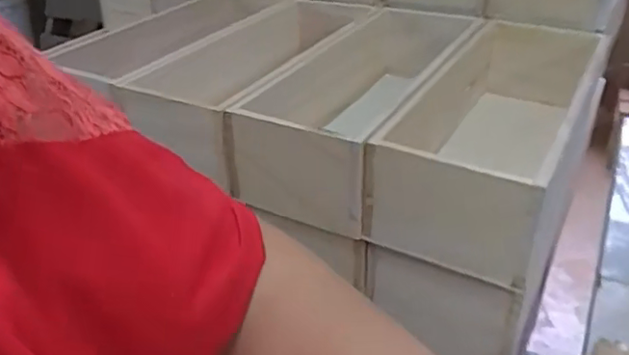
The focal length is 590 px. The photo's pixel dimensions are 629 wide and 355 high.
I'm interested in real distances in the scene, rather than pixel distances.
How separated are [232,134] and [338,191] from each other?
10.1 centimetres

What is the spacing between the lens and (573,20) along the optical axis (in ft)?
2.311

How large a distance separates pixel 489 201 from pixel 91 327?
0.286m

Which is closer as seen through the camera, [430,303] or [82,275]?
[82,275]

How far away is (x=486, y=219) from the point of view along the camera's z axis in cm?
42.9

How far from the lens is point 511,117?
672 millimetres

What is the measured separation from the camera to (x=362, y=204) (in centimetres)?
47.2

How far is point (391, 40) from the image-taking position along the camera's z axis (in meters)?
0.732

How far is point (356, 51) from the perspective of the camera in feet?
2.282

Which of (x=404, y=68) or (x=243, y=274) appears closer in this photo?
(x=243, y=274)

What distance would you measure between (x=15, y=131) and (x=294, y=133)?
28.7 cm

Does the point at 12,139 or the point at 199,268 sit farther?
the point at 199,268

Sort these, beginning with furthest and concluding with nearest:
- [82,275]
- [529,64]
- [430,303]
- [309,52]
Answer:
[529,64], [309,52], [430,303], [82,275]

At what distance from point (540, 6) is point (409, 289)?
404 mm

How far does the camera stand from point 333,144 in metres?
0.450

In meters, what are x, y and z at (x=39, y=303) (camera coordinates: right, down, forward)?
(-0.096, 0.044, 0.202)

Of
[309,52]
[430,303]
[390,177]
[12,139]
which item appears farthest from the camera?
[309,52]

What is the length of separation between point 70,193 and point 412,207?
0.296 metres

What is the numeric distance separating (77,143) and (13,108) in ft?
0.098

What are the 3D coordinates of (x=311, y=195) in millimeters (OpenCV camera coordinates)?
(-3, 14, 488)

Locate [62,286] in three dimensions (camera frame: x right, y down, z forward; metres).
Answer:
(-0.090, 0.039, 0.207)

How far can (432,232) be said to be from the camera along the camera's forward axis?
1.503 feet

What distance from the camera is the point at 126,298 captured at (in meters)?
0.231
